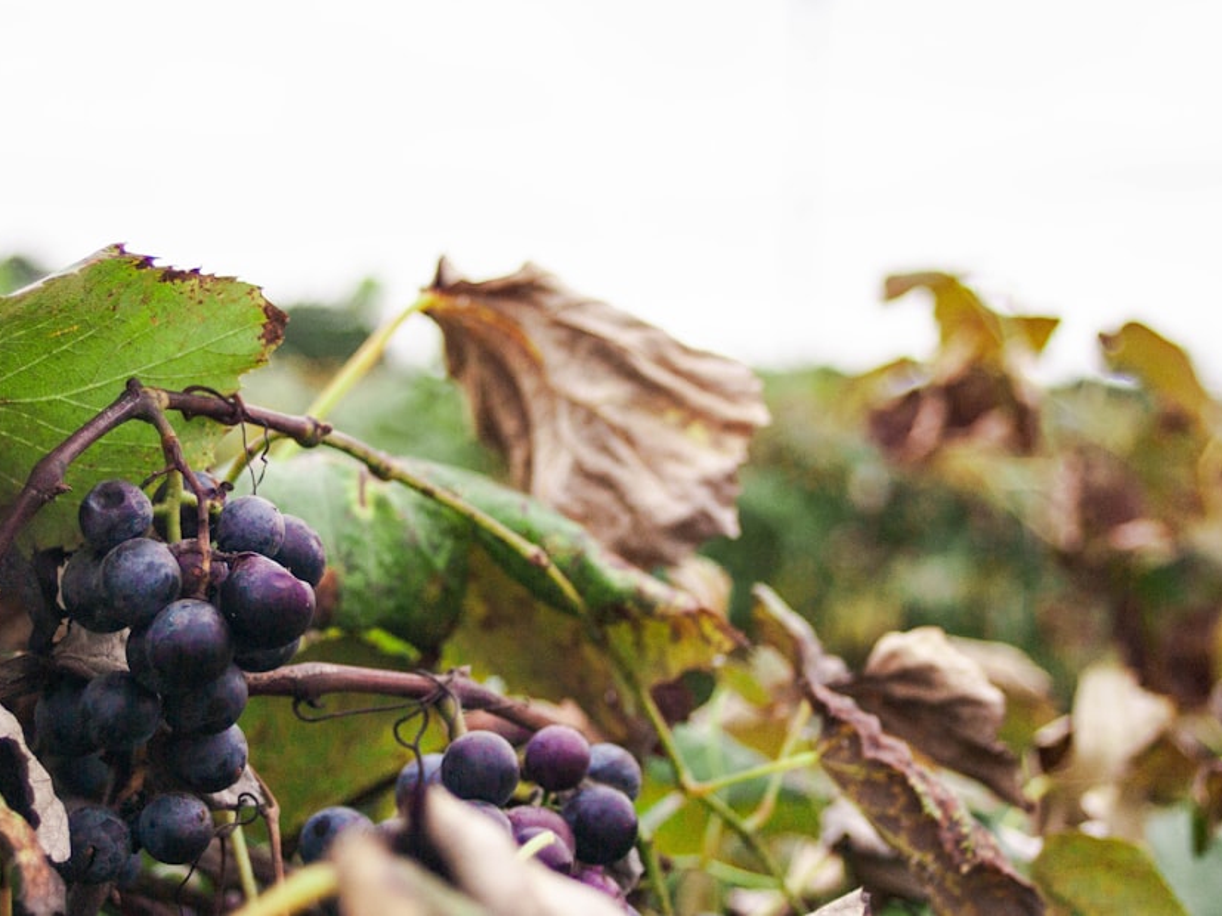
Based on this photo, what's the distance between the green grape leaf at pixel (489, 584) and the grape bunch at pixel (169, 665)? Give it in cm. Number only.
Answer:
18.3
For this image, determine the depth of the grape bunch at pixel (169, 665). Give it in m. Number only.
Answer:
0.320
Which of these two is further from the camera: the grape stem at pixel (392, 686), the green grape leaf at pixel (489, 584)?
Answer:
green grape leaf
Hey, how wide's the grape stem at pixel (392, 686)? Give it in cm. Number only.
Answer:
0.5
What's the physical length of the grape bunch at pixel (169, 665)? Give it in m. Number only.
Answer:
0.074
